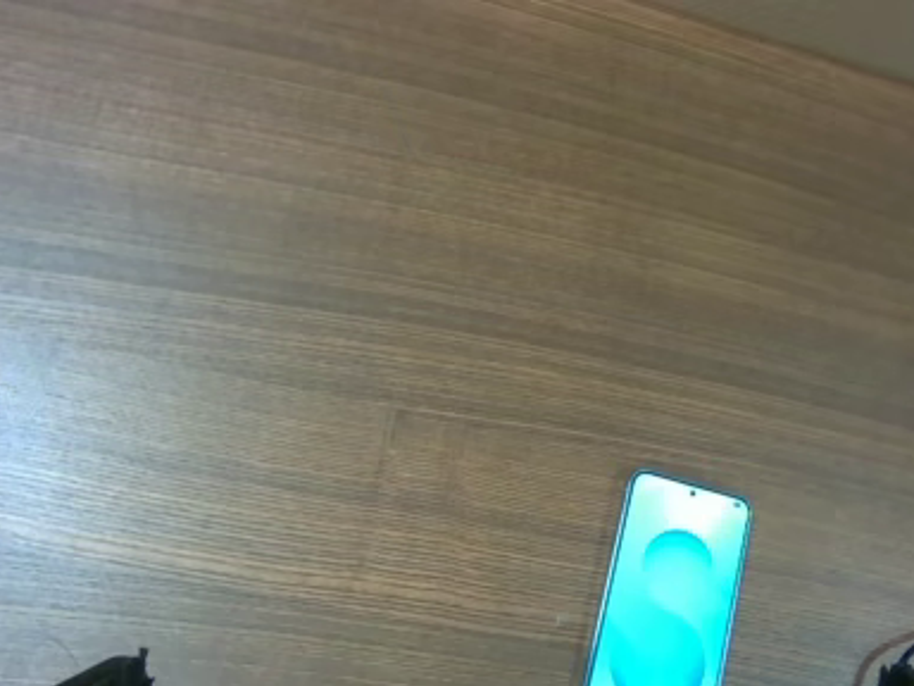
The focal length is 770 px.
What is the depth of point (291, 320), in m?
0.401
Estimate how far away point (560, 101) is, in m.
0.457
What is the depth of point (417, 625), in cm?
38.5
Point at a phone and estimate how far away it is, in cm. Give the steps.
Location: (681, 537)
Edge pixels: (601, 609), (730, 635)
Apparent size = sqrt((730 - 601)**2 + (635 - 609)**2) = 132 px
Physical size ~ 7.0 cm
Distance = focal length * physical size / apparent size = 770 * 7.0 / 132 = 40.8 cm
